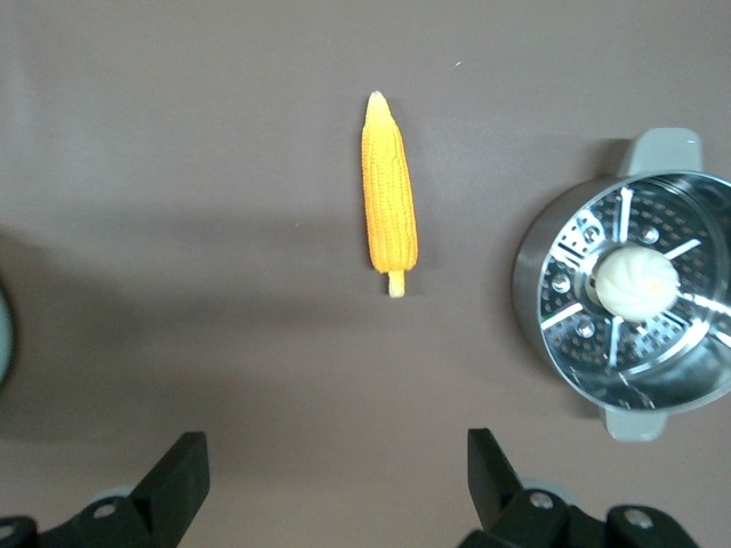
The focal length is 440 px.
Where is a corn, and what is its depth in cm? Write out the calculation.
Position in the image: (388, 200)
Edge pixels: (376, 91), (399, 297)
Apparent size = sqrt((399 - 376)**2 + (297 - 91)**2) = 207 px
True size ~ 20.9 cm
Depth = focal length * true size / apparent size = 440 * 20.9 / 207 = 44.4 cm
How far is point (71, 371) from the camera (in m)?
0.52
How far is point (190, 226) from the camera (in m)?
0.48
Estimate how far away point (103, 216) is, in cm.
48.3
